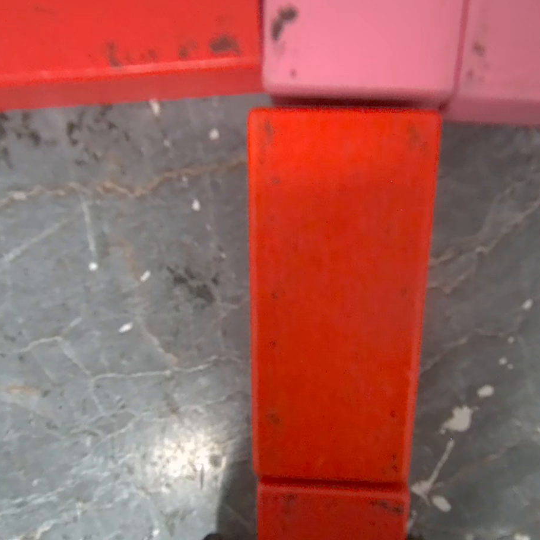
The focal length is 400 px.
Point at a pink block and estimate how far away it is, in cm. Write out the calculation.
Pixel: (361, 31)
Edge pixels: (264, 38), (460, 38)
Size in the image = 460 - 264 = 196 px
True size ≈ 2.8 cm
Distance = focal length * true size / size in the image = 400 * 2.8 / 196 = 5.7 cm
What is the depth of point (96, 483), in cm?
9.5
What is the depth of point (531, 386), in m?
0.085
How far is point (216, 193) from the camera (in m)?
0.077
